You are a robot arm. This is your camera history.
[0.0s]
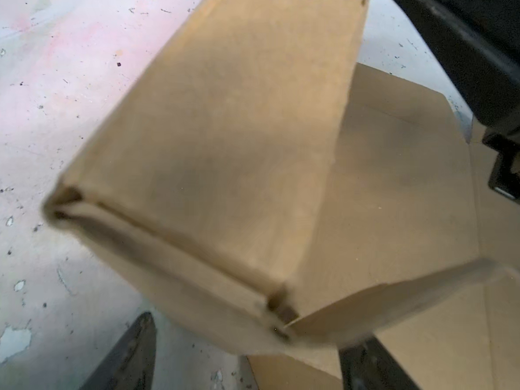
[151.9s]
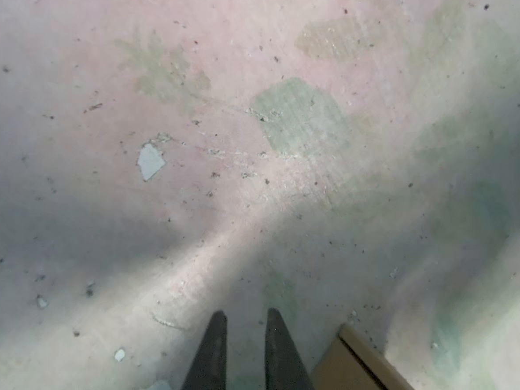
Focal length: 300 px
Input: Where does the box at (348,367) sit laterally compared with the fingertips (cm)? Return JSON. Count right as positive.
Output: {"right_cm": 5.0}
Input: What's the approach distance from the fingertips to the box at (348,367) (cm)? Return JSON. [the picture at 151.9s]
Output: {"value_cm": 1.9}
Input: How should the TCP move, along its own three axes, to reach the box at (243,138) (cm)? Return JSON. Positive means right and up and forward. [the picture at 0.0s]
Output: {"right_cm": 0.1, "up_cm": 6.3, "forward_cm": -0.6}
